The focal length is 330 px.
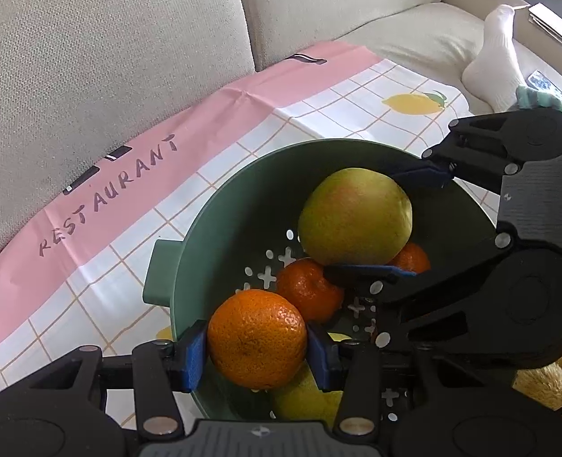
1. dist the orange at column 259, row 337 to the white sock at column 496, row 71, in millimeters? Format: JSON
{"value_mm": 507}
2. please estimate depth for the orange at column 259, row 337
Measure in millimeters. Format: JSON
{"value_mm": 121}
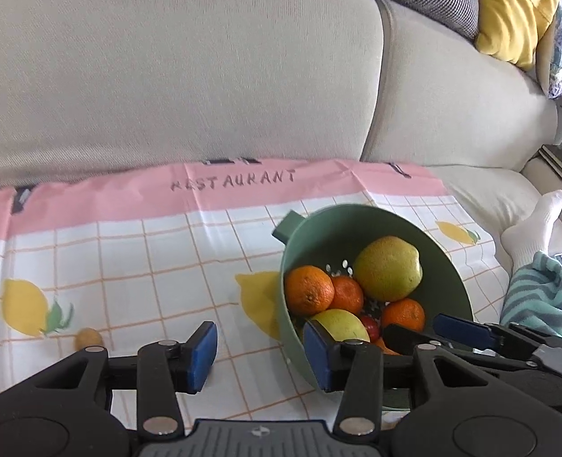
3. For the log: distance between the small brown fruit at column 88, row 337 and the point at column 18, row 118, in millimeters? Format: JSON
{"value_mm": 292}
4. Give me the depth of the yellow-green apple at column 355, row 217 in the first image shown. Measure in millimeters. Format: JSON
{"value_mm": 184}
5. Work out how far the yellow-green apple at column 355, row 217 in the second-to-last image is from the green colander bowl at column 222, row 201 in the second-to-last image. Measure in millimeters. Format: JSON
{"value_mm": 73}
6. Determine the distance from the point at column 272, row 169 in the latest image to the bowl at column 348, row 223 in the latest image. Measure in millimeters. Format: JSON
{"value_mm": 161}
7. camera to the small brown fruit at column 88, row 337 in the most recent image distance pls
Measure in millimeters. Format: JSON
{"value_mm": 222}
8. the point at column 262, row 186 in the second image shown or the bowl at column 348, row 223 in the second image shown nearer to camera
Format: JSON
{"value": "bowl at column 348, row 223 in the second image shown"}
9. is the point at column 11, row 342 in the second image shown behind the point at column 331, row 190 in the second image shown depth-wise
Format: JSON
{"value": false}
